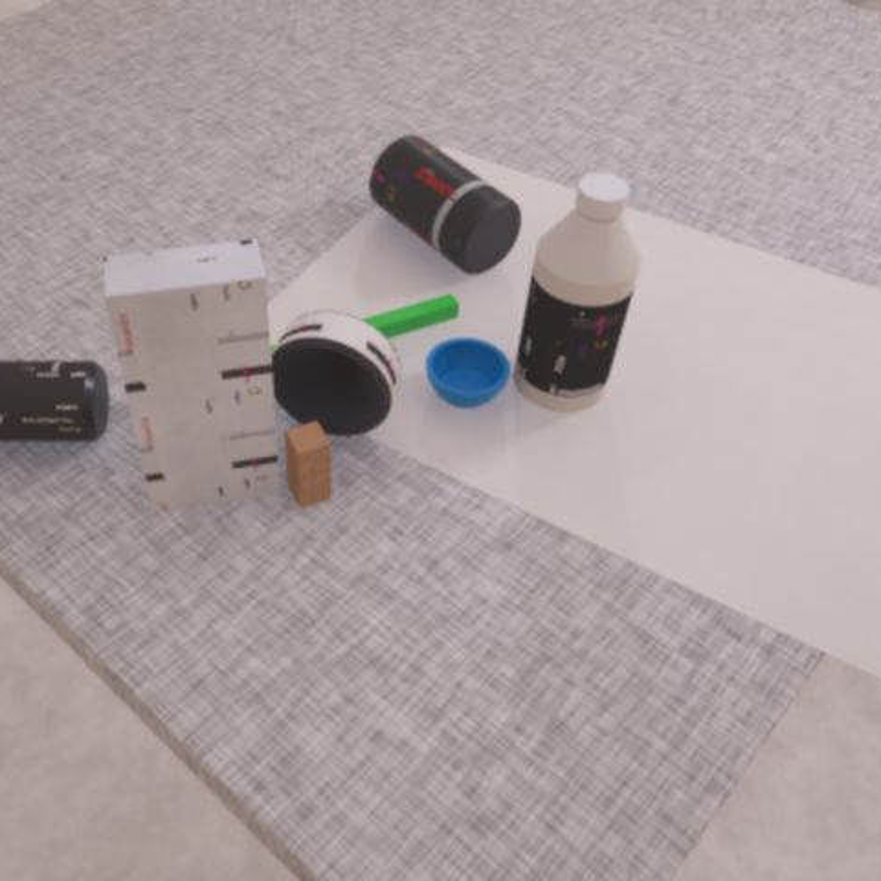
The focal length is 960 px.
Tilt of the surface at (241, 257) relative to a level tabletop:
0 deg
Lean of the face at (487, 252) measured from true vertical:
0 deg
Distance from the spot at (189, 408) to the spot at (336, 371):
10.3 cm
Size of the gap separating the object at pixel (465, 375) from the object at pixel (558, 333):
0.7 cm
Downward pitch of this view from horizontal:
47 deg
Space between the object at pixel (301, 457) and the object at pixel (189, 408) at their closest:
0.6 cm
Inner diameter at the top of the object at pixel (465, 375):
5.0 cm
